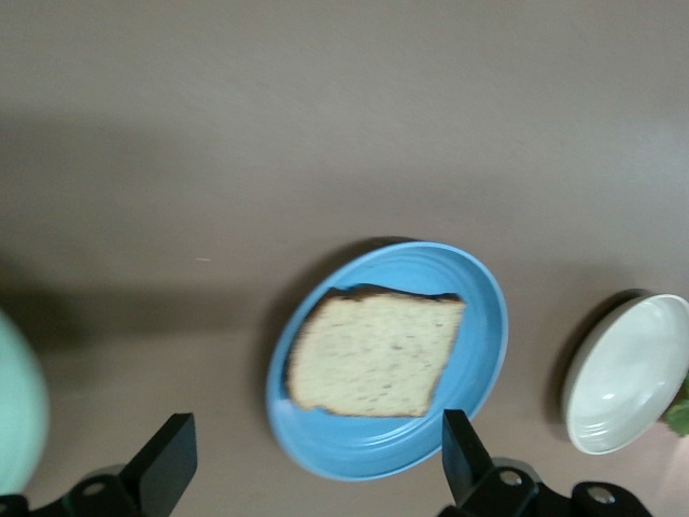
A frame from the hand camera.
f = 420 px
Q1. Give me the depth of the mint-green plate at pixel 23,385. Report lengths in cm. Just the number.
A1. 21.8

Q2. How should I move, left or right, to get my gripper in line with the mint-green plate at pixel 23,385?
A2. left

